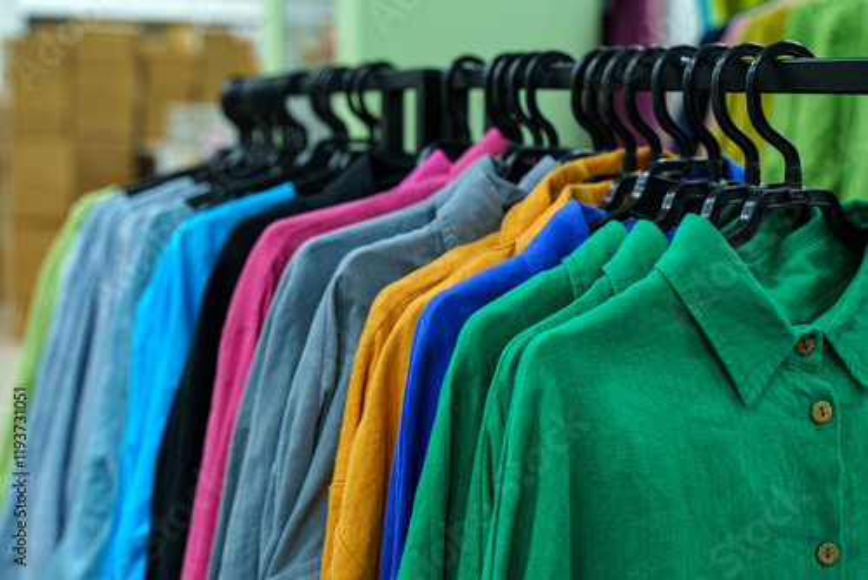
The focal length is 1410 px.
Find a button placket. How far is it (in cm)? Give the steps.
Pixel: (820, 447)
Opposite edges: (808, 329), (834, 568)
Span in the image = √((834 - 808)² + (568 - 329)²) = 240 px
Physical span ≈ 15.2 cm
Distance = focal length · physical span / span in the image = 1410 · 15.2 / 240 = 89.3 cm
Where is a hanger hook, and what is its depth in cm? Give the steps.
Pixel: (761, 115)
Opposite edges: (768, 46), (787, 186)
Span in the image = √((787 - 768)² + (186 - 46)²) = 141 px
Physical span ≈ 9.5 cm
Distance = focal length · physical span / span in the image = 1410 · 9.5 / 141 = 95.0 cm
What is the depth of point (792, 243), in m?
0.996
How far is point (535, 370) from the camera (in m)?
0.847
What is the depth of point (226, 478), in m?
1.111
